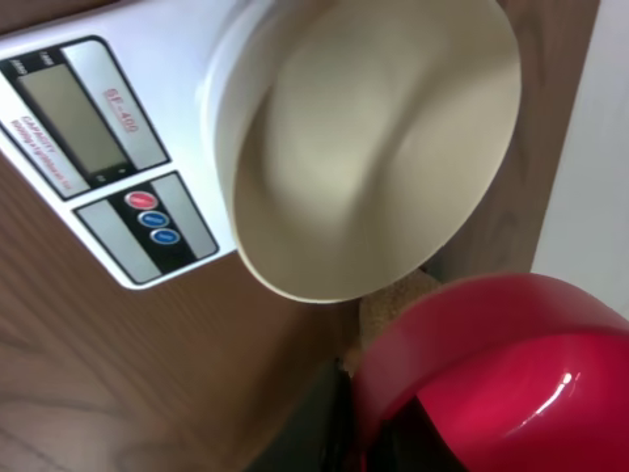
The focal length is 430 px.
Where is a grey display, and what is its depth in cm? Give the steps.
Pixel: (60, 123)
Edges: (54, 130), (92, 105)
Size in the image = √((92 - 54)² + (130 - 105)²) = 45 px
Real size ≈ 2.1 cm
Distance = focal length × real size / size in the image = 430 × 2.1 / 45 = 20.1 cm
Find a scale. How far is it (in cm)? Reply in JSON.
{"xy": [150, 59], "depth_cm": 19.1}
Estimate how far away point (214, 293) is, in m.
0.33
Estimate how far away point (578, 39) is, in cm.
40.7
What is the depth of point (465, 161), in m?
0.26
